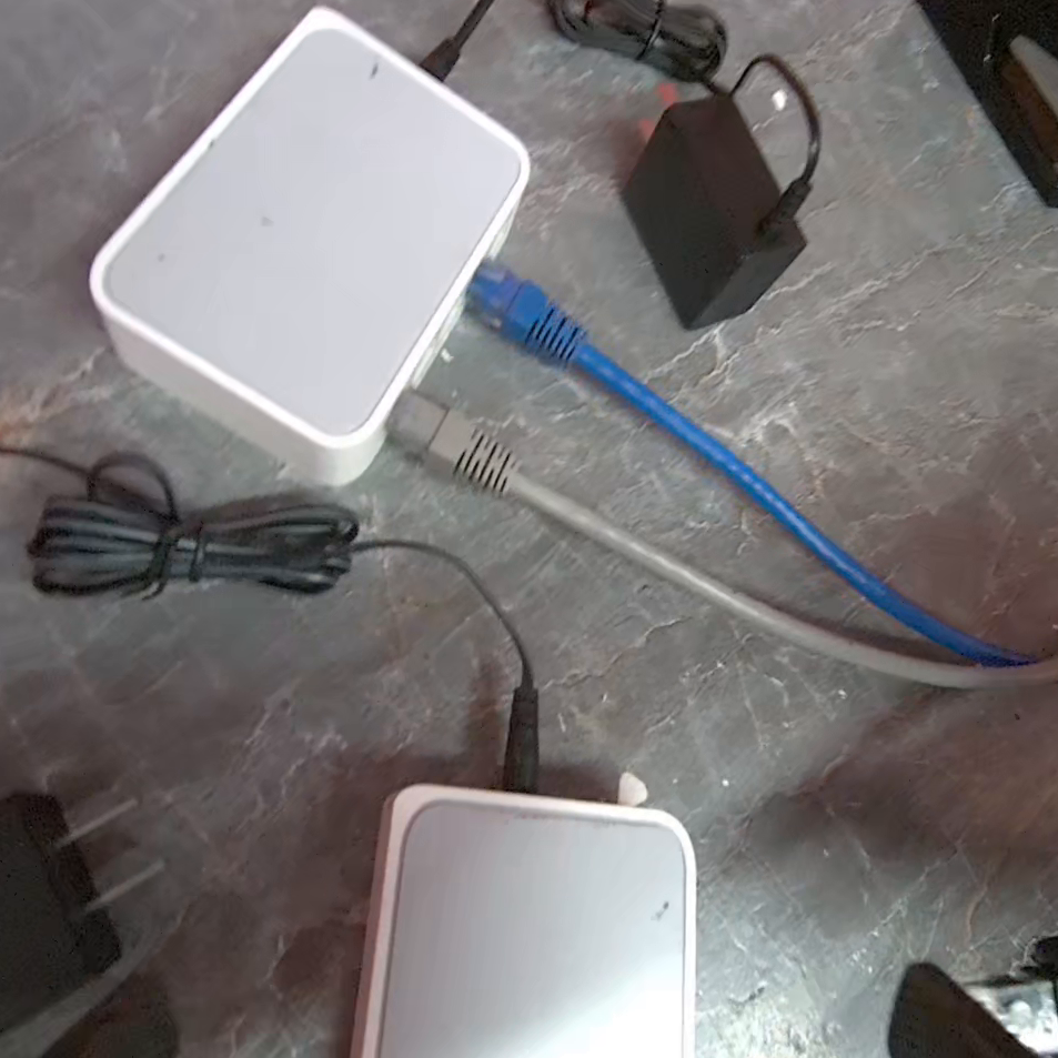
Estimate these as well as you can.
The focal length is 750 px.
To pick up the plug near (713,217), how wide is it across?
4.1 centimetres
